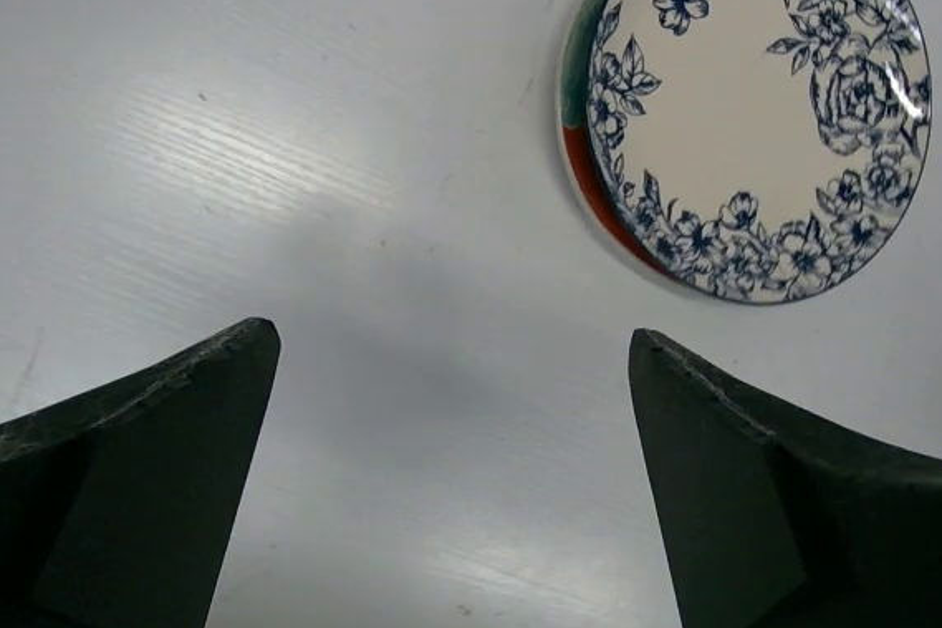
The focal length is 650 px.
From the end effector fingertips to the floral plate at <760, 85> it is 29.2 cm.
